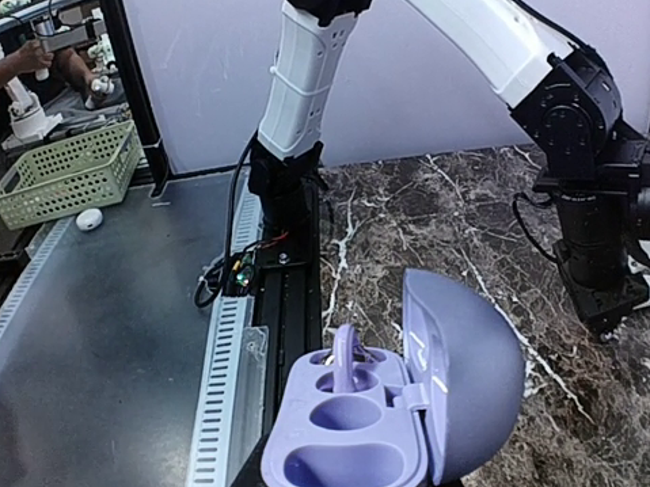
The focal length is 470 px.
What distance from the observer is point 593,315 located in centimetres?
34.6

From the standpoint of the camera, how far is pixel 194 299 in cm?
56.7

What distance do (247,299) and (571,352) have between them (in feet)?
1.213

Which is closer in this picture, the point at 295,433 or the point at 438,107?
the point at 295,433

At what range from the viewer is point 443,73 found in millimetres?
733

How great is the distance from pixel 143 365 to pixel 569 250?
1.480 ft

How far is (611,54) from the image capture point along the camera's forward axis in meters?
0.717

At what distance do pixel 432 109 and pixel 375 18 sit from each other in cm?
19.0

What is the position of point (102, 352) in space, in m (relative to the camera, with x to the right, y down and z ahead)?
(-0.268, 0.133, 0.508)

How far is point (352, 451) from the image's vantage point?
0.073 metres

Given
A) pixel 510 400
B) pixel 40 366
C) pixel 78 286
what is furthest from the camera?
pixel 78 286

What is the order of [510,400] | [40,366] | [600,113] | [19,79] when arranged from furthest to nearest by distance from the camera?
[19,79]
[40,366]
[600,113]
[510,400]

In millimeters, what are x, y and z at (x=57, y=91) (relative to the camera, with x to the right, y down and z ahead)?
(-847, -464, 1243)

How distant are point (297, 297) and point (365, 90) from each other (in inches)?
15.46

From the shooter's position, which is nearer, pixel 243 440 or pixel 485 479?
pixel 485 479

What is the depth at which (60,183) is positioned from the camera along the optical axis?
2.468ft

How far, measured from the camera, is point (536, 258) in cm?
53.6

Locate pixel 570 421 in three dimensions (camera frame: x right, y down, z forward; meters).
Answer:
(0.219, 0.164, 0.359)

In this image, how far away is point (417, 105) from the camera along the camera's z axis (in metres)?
0.766

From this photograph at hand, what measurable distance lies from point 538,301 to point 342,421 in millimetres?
458

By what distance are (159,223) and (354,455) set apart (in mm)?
707

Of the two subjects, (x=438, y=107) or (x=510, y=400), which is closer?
(x=510, y=400)

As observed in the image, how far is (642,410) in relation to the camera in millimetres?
346
